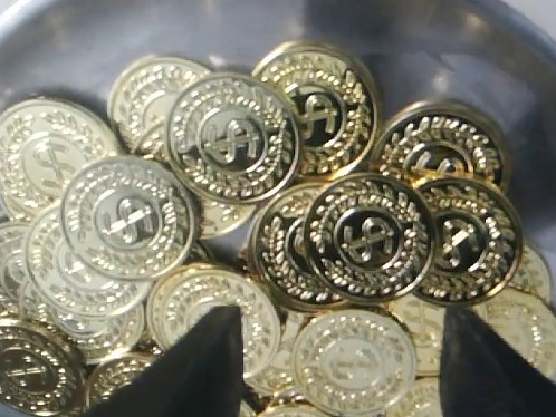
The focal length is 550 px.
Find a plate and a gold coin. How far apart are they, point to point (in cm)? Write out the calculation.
Plate: at (434, 38), depth ≈ 12.5 cm
Gold coin: at (479, 252), depth ≈ 13.9 cm
Gap in the image plane ≈ 5.2 cm
Depth gap = 13.9 − 12.5 = 1.4 cm
Distance = √(gap in the image plane² + depth gap²) = √(5.2² + 1.4²) = 5.4 cm
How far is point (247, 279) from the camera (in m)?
0.15
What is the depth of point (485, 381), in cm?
9.0
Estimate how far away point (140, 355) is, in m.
0.16
